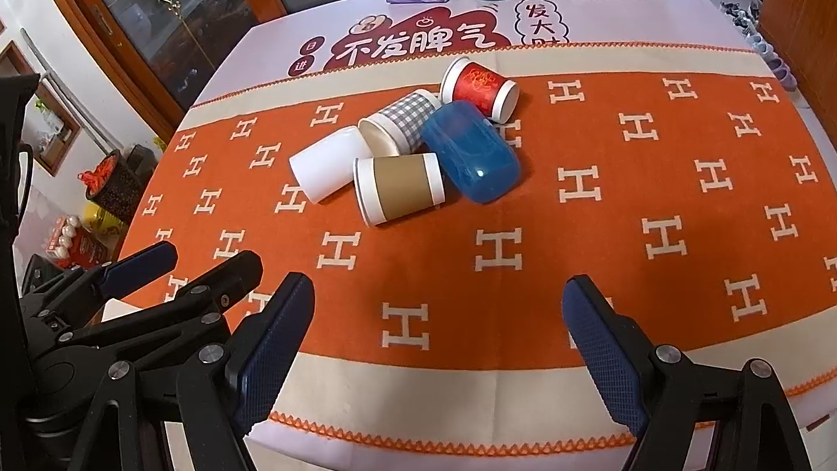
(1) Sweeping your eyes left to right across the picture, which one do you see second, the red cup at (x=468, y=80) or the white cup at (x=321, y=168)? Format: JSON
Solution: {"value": "the red cup"}
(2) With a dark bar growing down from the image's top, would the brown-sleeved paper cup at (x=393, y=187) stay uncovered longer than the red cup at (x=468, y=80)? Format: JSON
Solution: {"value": "yes"}
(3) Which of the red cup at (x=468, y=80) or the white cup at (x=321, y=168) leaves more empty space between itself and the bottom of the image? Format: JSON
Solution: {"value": "the red cup"}
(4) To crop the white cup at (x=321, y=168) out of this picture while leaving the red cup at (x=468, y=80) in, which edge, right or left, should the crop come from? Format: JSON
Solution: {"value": "left"}
